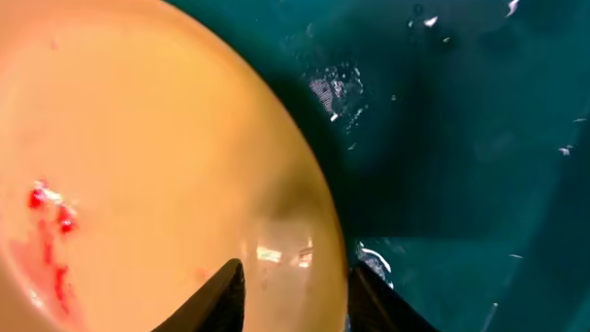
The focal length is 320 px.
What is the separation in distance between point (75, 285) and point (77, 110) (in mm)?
82

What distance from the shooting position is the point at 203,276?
4.82 inches

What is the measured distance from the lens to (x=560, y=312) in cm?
9.8

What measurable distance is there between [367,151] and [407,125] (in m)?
0.015

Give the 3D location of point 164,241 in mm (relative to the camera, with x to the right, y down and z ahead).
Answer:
(-51, 30, 124)

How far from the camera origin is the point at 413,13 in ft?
0.295

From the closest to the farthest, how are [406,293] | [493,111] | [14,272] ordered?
[493,111] < [406,293] < [14,272]

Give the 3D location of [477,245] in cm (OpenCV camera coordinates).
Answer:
(6.1, 2.6, 10.4)

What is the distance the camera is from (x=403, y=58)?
94 mm

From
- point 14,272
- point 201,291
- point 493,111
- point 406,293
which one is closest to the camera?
point 201,291

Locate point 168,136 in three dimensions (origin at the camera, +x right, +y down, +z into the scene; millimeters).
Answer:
(-45, -10, 110)

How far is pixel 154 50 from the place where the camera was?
0.339 ft

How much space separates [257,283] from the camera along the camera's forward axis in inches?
4.63

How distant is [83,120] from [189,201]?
5.1cm

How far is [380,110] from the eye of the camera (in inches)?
3.94

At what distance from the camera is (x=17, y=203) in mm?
137

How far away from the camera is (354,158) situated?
10.7 centimetres

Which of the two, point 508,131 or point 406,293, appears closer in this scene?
point 508,131

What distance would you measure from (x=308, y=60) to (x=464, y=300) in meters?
0.099

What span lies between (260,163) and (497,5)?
82 mm

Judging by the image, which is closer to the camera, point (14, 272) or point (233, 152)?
point (233, 152)

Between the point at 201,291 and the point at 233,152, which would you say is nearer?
the point at 201,291

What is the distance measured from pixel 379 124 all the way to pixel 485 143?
32 millimetres
